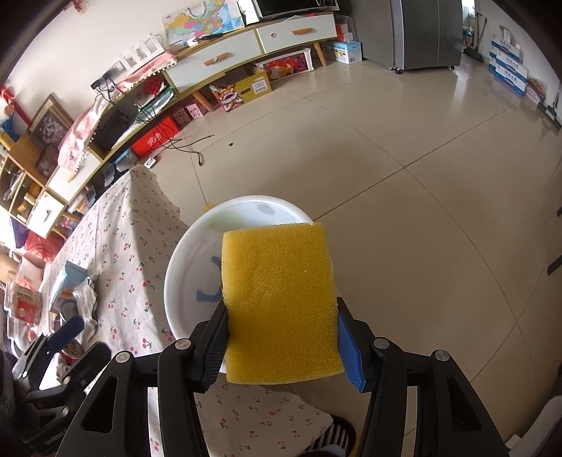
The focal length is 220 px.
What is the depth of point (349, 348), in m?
0.08
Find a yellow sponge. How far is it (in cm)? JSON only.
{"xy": [278, 281], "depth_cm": 10.8}
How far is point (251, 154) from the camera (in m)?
0.73
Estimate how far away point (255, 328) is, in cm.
10.1
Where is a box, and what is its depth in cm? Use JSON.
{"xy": [235, 89], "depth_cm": 83.3}
